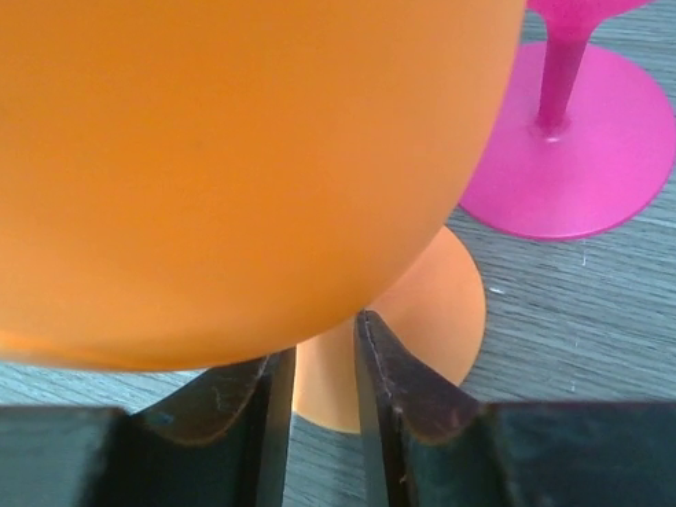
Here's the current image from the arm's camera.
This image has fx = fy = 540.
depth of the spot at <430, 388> 8.9 centimetres
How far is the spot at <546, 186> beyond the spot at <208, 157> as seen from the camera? 10.4 centimetres
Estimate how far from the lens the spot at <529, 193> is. 16.8 centimetres
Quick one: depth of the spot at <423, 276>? 16.6 centimetres
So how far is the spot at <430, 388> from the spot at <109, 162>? 6.0 centimetres
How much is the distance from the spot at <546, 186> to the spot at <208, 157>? 13.1 centimetres
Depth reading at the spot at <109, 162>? 5.9 centimetres
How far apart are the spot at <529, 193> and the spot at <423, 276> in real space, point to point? 4.2 centimetres
